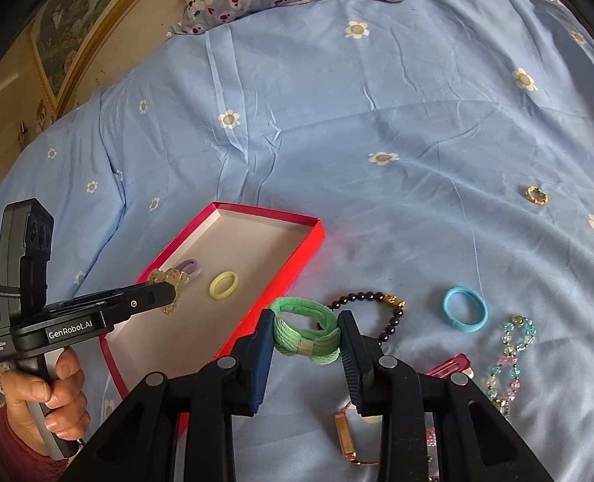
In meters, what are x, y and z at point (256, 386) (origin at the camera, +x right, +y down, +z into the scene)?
(-0.013, 0.046, 0.067)

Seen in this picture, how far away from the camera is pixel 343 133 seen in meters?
0.394

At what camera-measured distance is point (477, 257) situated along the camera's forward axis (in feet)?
0.550

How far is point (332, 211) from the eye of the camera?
0.910 ft

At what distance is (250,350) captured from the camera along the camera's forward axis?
82 mm

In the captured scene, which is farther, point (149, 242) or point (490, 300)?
point (149, 242)

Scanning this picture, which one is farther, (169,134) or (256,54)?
(169,134)

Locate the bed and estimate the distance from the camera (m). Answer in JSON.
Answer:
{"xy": [378, 120], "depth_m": 0.362}

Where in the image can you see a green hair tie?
(303, 334)

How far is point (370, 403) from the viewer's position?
6.0 cm

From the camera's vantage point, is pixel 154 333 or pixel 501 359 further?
pixel 154 333

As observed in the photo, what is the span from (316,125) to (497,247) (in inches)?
14.35

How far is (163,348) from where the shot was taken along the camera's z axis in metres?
0.233

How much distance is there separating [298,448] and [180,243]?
0.322 m

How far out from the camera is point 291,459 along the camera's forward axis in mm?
116

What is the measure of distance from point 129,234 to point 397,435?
0.715 m

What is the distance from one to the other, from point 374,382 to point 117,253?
0.684 meters

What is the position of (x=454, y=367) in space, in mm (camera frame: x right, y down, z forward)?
(104, 83, 121)

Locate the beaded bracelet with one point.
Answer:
(372,312)

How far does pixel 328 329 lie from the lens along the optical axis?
4.45 inches
